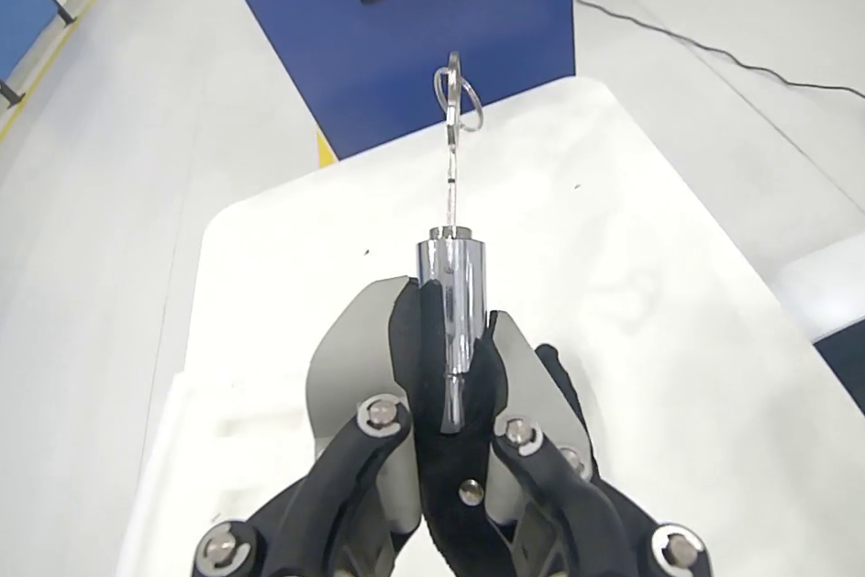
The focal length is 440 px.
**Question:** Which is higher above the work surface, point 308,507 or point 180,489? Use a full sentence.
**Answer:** Of point 308,507 and point 180,489, point 308,507 is higher.

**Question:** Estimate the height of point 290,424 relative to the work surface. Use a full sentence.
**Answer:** Point 290,424 is 2.8 cm above the work surface.

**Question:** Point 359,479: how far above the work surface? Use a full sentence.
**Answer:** Measured up from the work surface, point 359,479 is at 28.8 cm.

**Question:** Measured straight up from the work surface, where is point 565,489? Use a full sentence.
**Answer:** Relative to the work surface, the height of point 565,489 is 27.9 cm.

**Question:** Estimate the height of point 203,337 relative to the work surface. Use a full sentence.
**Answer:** Measured up from the work surface, point 203,337 is at 0.0 cm.

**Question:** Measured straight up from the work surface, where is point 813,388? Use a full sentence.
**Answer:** Point 813,388 is 0.0 cm above the work surface.

